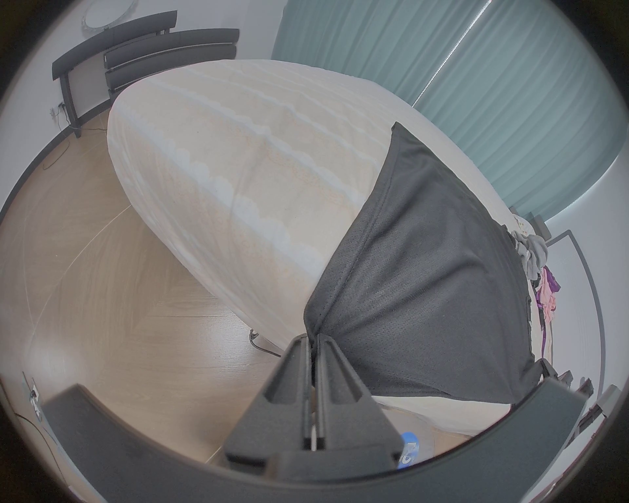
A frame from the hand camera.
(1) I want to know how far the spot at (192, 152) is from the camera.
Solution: about 0.117 meters
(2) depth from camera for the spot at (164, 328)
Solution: about 0.352 meters
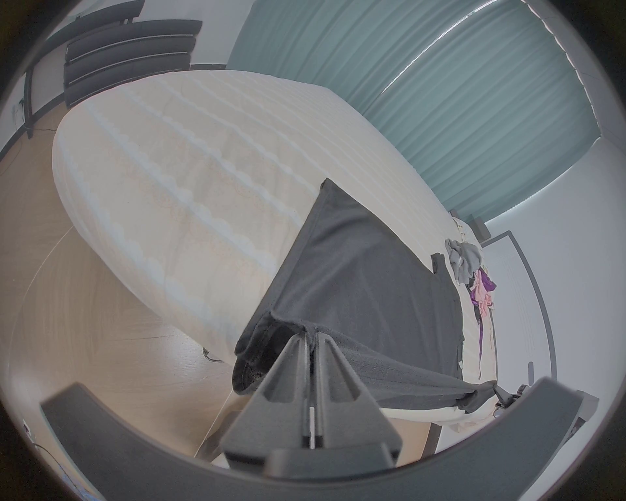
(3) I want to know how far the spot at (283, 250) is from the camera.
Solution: about 0.194 meters
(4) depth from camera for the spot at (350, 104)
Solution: about 1.217 meters
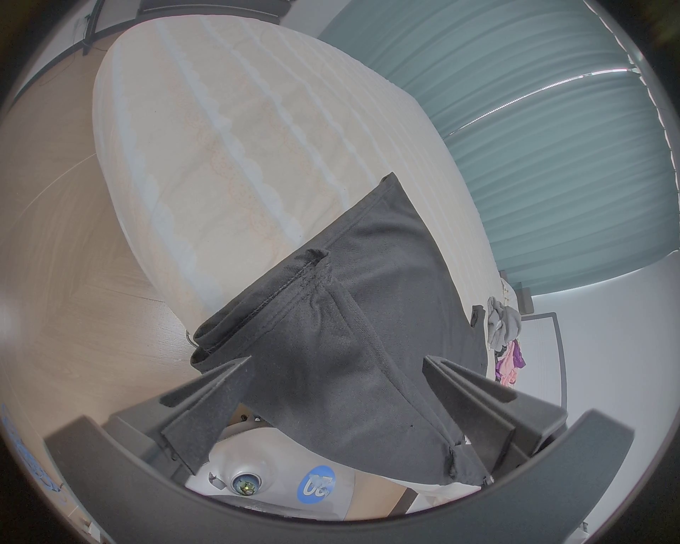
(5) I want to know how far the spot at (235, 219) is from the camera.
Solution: about 0.116 meters
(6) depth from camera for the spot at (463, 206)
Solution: about 0.644 meters
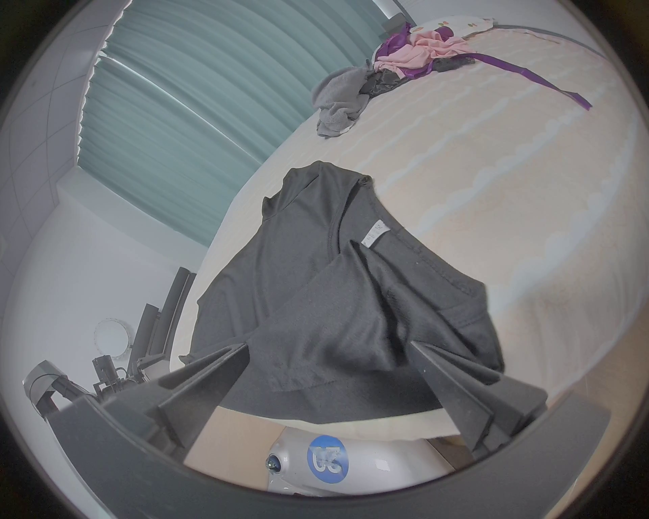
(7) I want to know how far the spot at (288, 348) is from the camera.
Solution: about 0.152 meters
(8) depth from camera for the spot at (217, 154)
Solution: about 1.441 meters
